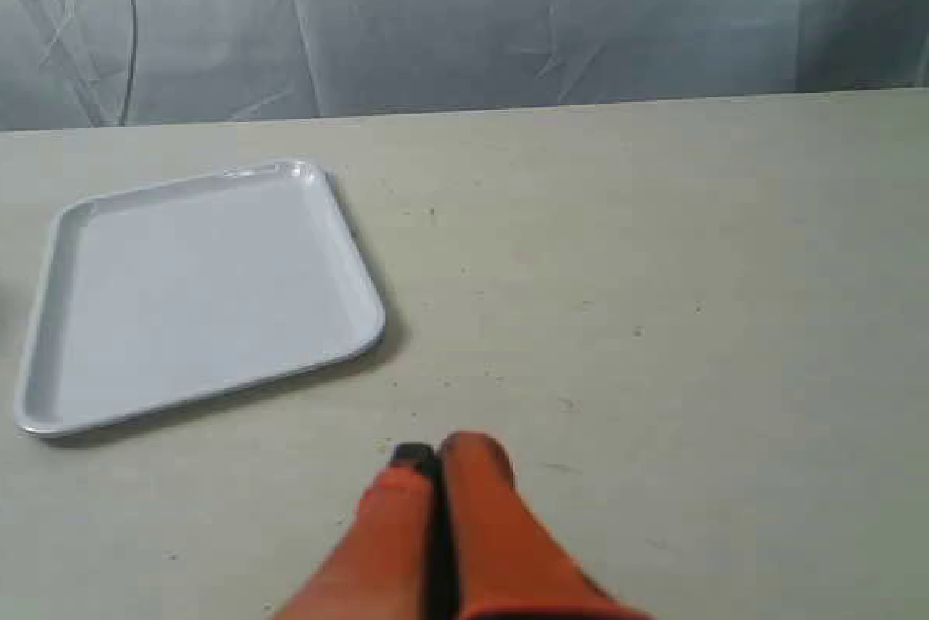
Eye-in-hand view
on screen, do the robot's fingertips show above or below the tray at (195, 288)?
Below.
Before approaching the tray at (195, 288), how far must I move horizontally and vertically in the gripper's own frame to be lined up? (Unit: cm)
Left 14.5 centimeters, then down 9.0 centimeters.
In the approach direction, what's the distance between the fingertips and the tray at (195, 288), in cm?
Roughly 34.8 centimeters.
